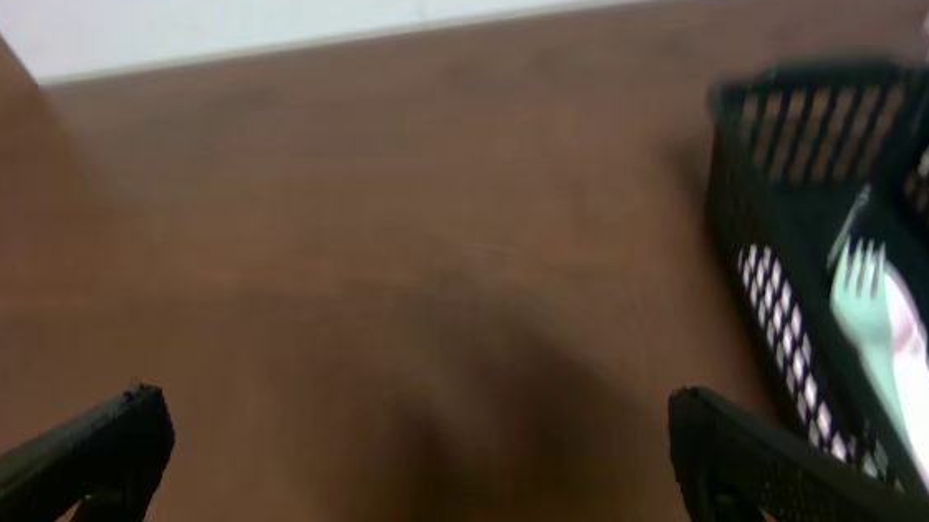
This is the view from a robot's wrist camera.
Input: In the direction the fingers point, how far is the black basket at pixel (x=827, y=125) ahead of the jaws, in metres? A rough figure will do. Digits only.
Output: 0.23
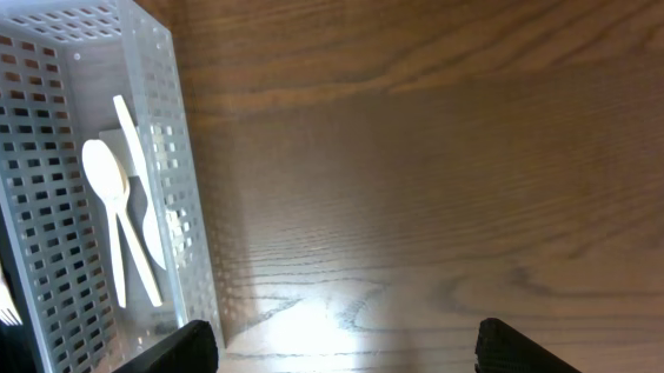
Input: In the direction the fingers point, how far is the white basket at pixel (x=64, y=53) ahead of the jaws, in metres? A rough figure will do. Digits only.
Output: 0.30
